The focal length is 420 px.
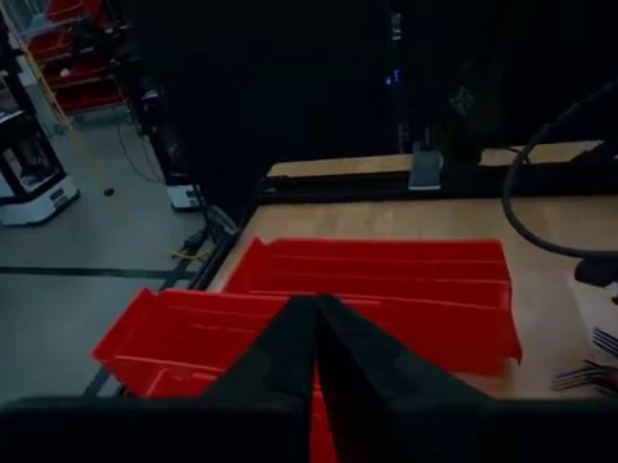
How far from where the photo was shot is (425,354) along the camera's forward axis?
44.0 centimetres

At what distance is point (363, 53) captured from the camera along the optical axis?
4.087 feet

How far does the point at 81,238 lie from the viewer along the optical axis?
296.6 cm

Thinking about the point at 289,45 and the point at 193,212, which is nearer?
the point at 289,45

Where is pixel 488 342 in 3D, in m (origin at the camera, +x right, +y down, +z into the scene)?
(0.168, 0.105, 0.405)

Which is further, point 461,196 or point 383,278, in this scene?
point 461,196

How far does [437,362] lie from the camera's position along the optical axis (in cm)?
44.6

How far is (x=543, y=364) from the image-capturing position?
447 millimetres

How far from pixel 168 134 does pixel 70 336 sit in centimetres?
139.0

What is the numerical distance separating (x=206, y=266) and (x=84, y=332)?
1812mm

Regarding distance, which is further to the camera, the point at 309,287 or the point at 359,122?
the point at 359,122

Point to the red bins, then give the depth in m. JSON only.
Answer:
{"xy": [374, 302], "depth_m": 0.403}

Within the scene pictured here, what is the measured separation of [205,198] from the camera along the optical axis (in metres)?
1.683

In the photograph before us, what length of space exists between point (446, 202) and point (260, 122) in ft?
2.788

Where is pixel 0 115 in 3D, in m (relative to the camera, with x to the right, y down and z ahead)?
(-2.397, -0.909, 3.027)

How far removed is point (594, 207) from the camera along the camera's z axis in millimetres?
648

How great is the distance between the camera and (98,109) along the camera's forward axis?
505.3 cm

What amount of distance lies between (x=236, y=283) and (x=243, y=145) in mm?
1064
